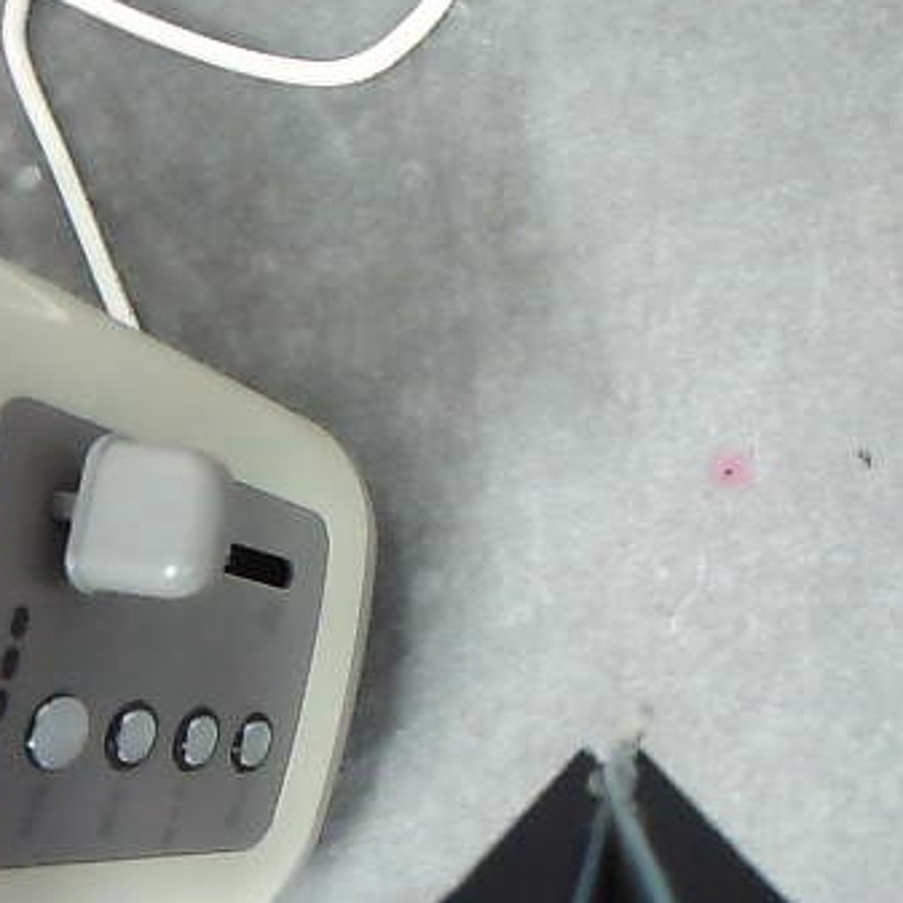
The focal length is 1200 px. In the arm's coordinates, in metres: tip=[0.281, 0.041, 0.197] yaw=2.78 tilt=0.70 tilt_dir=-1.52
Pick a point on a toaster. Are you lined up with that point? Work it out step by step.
Toaster: at (65, 572)
Spot straight below the gripper: (857, 826)
Gap right in the picture ≈ -0.126 m
Gap up in the picture ≈ 0.041 m
Picture right, in the arm's axes = (cos(yaw), sin(yaw)) = (cos(2.78), sin(2.78)) = (-0.935, 0.354)
Picture up, in the arm's axes = (-sin(yaw), cos(yaw)) = (-0.354, -0.935)
Move = gap right × picture right + gap up × picture up = -0.126 × (-0.935, 0.354) + 0.041 × (-0.354, -0.935) = (0.103, -0.083) m
Target = tip + move = (0.281, 0.041) + (0.103, -0.083) = (0.384, -0.042) m
Distance to move = √(0.103² + (-0.083)²) = 0.132 m
Lined up (within 0.02 m)? 0.132 ≥ 0.02, so no
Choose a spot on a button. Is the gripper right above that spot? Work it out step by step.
Button: at (60, 730)
Spot straight below the gripper: (857, 826)
Gap right in the picture ≈ -0.130 m
Gap up in the picture ≈ 0.013 m
Picture right, in the arm's axes = (cos(yaw), sin(yaw)) = (cos(2.78), sin(2.78)) = (-0.935, 0.354)
Picture up, in the arm's axes = (-sin(yaw), cos(yaw)) = (-0.354, -0.935)
Move = gap right × picture right + gap up × picture up = -0.130 × (-0.935, 0.354) + 0.013 × (-0.354, -0.935) = (0.117, -0.058) m
Target = tip + move = (0.281, 0.041) + (0.117, -0.058) = (0.398, -0.017) m
Distance to move = √(0.117² + (-0.058)²) = 0.131 m
Lined up (within 0.02 m)? 0.131 ≥ 0.02, so no
